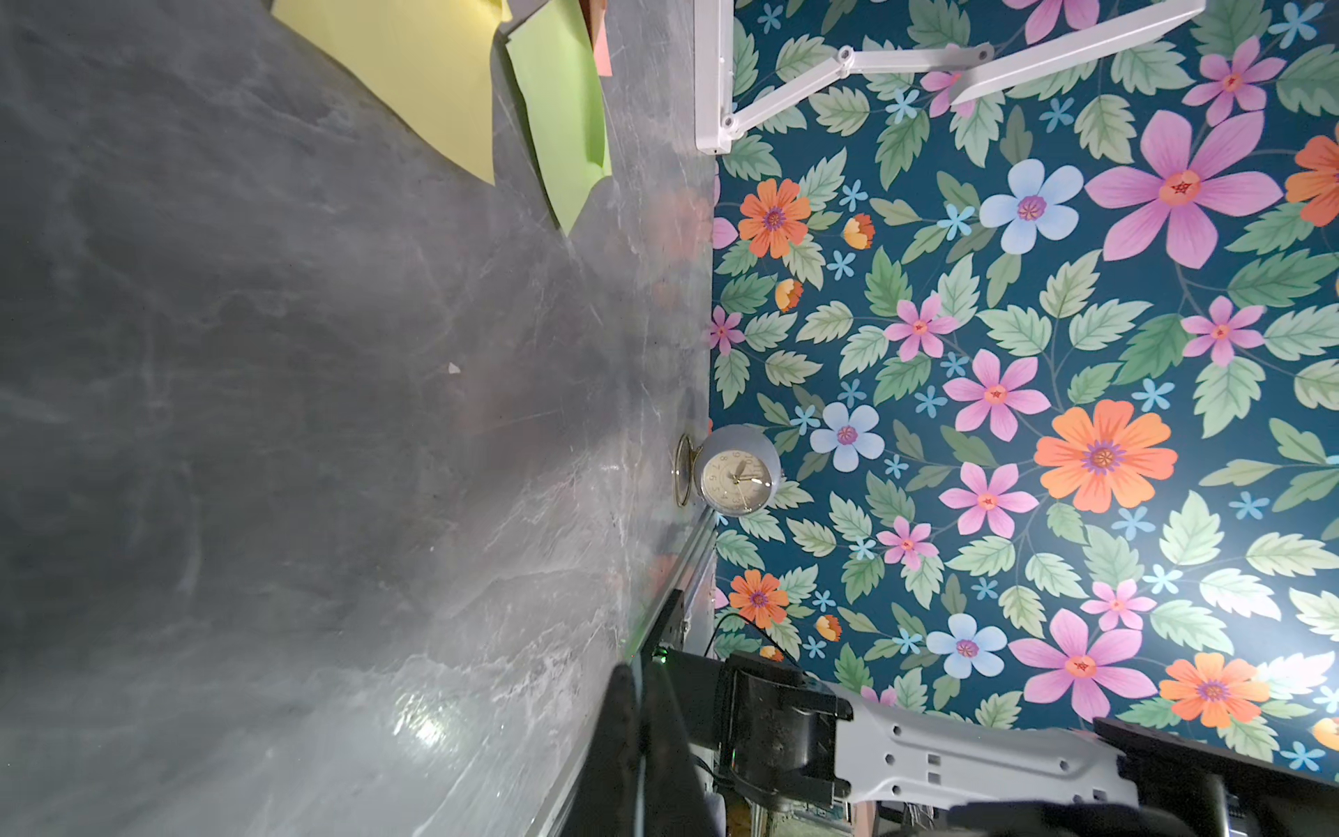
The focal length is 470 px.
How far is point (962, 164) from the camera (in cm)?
51.6
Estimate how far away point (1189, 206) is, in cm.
46.2
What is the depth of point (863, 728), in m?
0.321
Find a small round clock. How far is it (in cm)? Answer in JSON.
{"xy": [732, 469], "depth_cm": 47.1}
